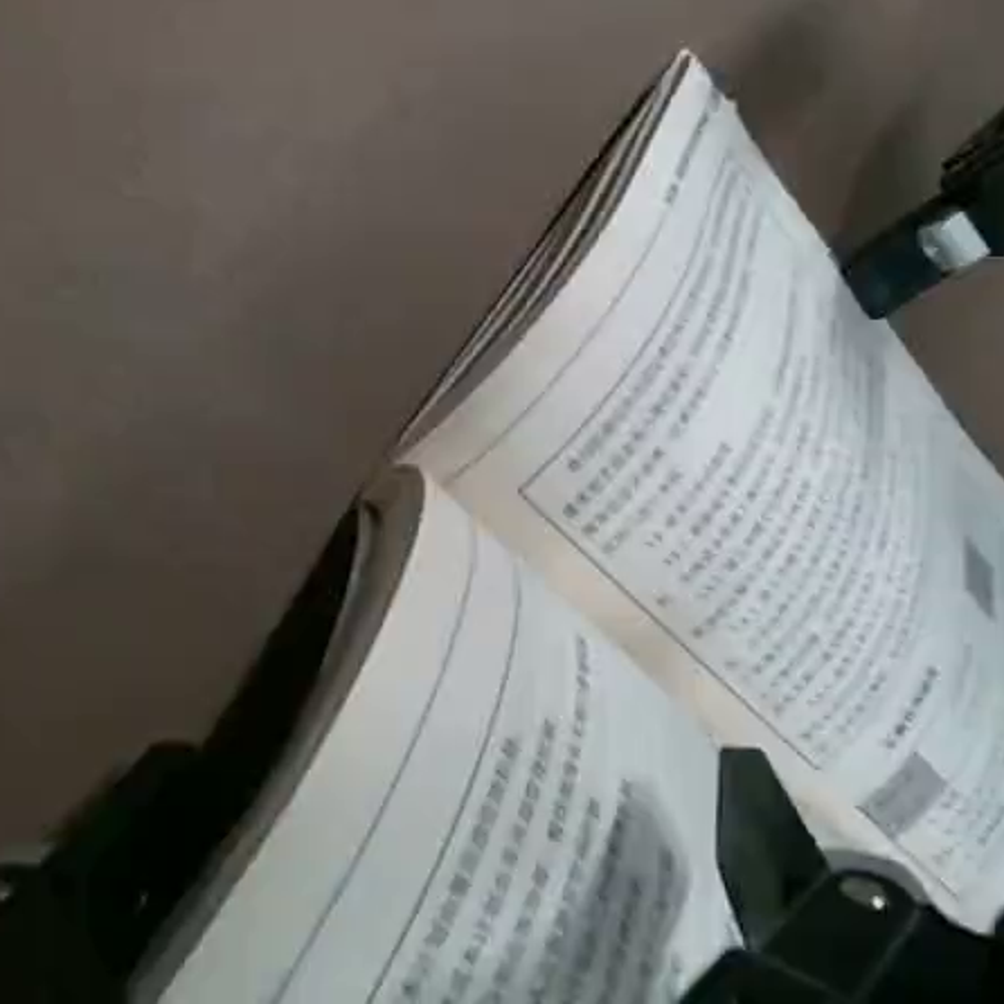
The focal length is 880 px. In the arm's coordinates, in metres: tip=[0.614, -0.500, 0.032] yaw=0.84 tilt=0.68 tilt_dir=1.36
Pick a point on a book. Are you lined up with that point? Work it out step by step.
Book: at (685, 518)
Where the gripper would land if it went straight down: (466, 758)
Gap right in the picture ≈ 0.057 m
Gap up in the picture ≈ 0.047 m
Picture right, in the arm's axes = (cos(yaw), sin(yaw)) = (cos(0.84), sin(0.84)) = (0.667, 0.745)
Picture up, in the arm's axes = (-sin(yaw), cos(yaw)) = (-0.745, 0.667)
Move = gap right × picture right + gap up × picture up = 0.057 × (0.667, 0.745) + 0.047 × (-0.745, 0.667) = (0.003, 0.074) m
New position = tip + move = (0.614, -0.500) + (0.003, 0.074) = (0.617, -0.426) m
Distance to move = √(0.003² + 0.074²) = 0.074 m
Lined up (within 0.02 m)? 0.074 ≥ 0.02, so no
